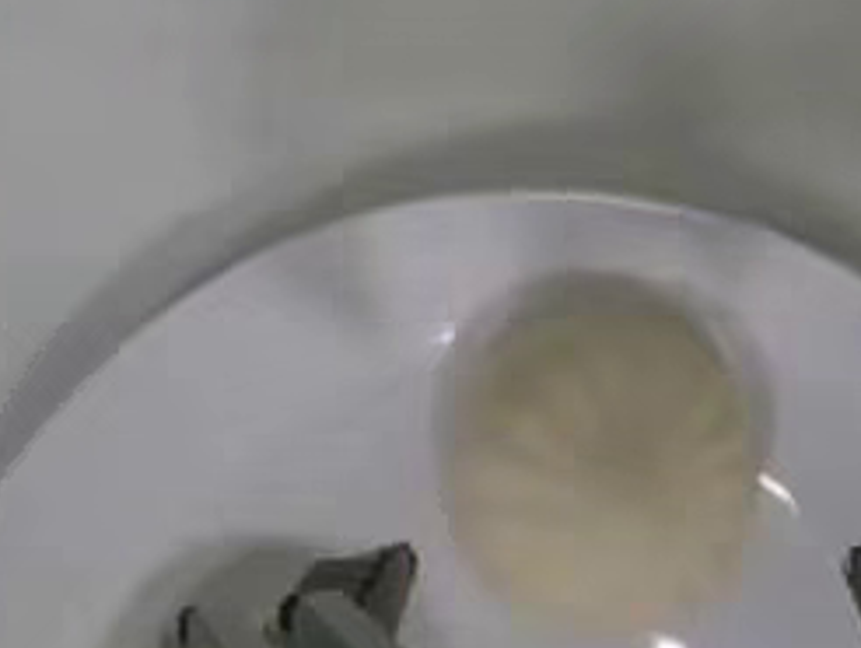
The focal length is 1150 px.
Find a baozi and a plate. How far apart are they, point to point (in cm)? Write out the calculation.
Baozi: pixel (603, 453), depth ≈ 30.7 cm
Plate: pixel (253, 408), depth ≈ 29.1 cm
Difference in the image plane ≈ 9.0 cm
Depth difference = 30.7 − 29.1 = 1.6 cm
Distance = √(difference in the image plane² + depth difference²) = √(9.0² + 1.6²) = 9.1 cm
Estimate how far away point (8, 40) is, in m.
0.300
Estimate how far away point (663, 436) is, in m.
0.308
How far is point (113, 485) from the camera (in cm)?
28.3
